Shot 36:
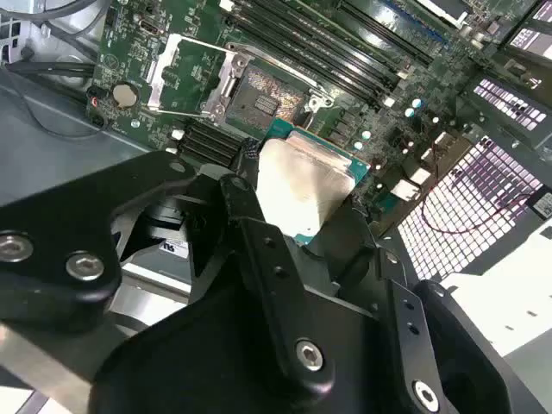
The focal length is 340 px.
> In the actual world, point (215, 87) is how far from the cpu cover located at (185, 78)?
That's roughly 1.0 in.
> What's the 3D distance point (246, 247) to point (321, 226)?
Looks like 2.9 in.
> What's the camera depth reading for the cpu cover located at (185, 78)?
Depth: 11.5 in.
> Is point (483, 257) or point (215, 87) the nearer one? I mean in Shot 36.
Should be point (483, 257).
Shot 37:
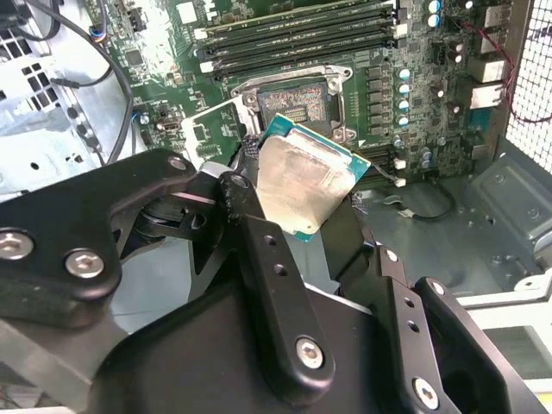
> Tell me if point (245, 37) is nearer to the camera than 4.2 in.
no
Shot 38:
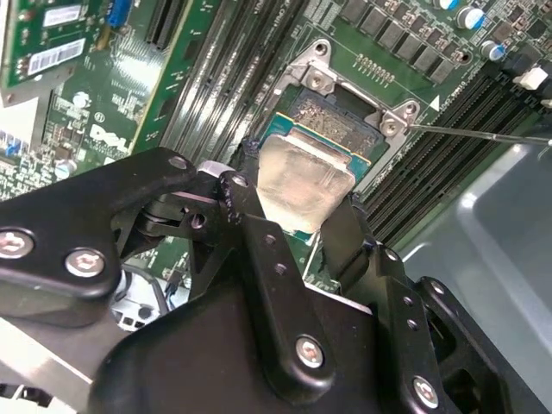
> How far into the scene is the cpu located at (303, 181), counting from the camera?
Looks like 5.7 in.
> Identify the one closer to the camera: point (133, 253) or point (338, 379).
The nearer one is point (338, 379).
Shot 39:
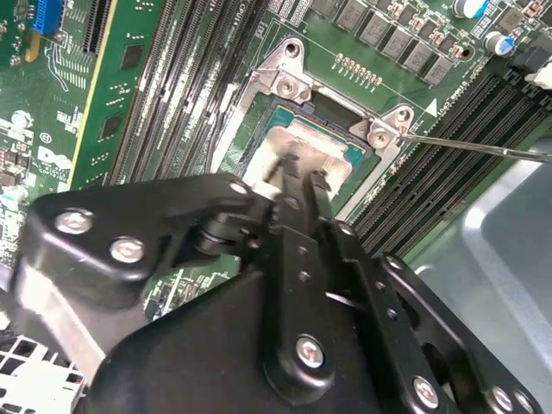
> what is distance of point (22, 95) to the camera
The camera is 5.8 in from point (22, 95).
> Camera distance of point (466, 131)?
The depth is 6.0 in.
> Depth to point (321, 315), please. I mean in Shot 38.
I'd estimate 3.2 in.
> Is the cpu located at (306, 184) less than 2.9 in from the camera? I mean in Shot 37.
no
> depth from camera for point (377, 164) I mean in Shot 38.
Its depth is about 7.6 in.
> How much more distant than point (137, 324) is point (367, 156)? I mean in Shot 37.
About 2.7 in.
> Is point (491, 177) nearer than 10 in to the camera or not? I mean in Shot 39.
yes
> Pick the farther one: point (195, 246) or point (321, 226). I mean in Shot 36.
Point (321, 226).
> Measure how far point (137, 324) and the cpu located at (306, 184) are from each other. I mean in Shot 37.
Estimated: 7.4 in.
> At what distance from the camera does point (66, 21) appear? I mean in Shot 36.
Somewhere near 11.0 in.
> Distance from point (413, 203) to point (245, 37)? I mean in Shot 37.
Around 8.1 in.
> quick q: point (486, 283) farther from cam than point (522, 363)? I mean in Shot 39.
yes
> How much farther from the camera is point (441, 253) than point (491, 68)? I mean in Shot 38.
1.6 in, approximately.
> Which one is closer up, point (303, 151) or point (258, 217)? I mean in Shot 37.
Point (258, 217), by the look of it.
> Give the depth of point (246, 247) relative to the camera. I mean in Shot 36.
Its depth is about 3.2 in.
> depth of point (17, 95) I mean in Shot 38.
Around 4.5 in.
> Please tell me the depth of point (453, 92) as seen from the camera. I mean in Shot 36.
The camera is 11.6 in from point (453, 92).
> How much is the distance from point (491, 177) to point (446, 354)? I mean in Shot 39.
About 4.2 in, straight-line.
